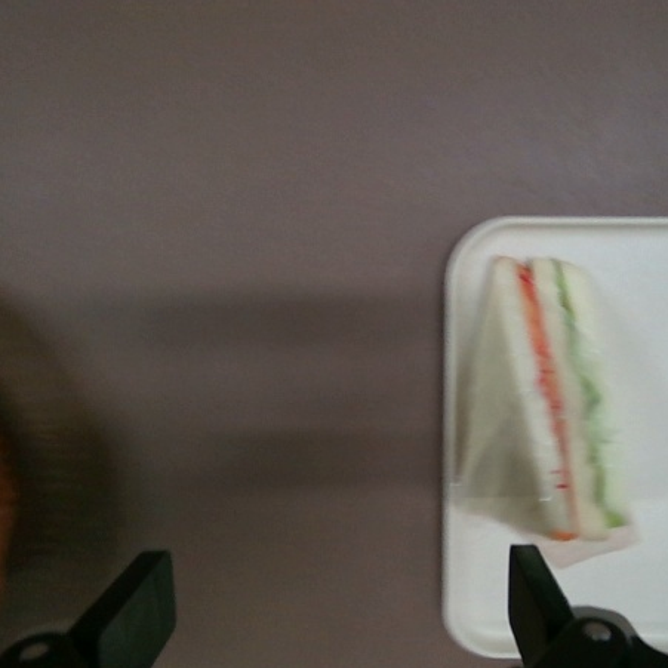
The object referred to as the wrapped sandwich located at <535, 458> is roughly 16.4 centimeters long.
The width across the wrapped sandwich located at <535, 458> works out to 8.0 centimeters.
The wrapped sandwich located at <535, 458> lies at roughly 33.4 centimeters from the camera.
